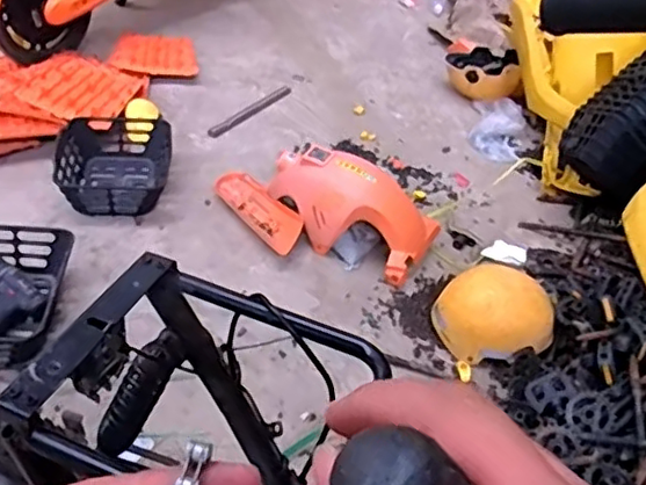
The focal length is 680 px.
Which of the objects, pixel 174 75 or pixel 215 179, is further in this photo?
pixel 174 75

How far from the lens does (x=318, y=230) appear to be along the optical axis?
5.699 feet

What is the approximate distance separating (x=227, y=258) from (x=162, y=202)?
27.8cm

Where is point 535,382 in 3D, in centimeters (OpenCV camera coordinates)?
(43.4, 28.6, 141.6)

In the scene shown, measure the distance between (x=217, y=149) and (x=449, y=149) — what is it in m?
0.79

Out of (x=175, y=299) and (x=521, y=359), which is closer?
(x=175, y=299)

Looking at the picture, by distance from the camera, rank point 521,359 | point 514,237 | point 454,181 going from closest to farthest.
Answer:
point 521,359
point 514,237
point 454,181

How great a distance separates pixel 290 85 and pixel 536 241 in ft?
3.75

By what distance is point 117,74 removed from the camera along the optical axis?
7.640 ft

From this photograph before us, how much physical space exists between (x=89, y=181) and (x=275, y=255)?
614mm

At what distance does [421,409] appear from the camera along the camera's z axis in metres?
0.18

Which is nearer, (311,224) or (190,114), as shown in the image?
(311,224)

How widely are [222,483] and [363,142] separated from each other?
2.11 meters

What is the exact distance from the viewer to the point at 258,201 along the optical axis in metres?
1.90

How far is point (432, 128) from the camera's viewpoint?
2.46 meters

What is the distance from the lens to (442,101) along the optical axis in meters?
2.65

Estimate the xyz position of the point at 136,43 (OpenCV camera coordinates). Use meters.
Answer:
(-0.728, -0.776, 2.629)

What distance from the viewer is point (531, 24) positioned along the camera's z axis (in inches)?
91.86

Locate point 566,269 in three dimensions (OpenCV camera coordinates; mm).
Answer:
(634, 71, 1806)

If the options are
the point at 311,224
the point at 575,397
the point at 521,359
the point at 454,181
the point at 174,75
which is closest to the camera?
the point at 575,397

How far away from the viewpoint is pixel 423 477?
0.474 ft

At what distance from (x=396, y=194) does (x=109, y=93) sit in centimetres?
104.9

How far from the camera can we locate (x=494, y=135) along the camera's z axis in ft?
7.91
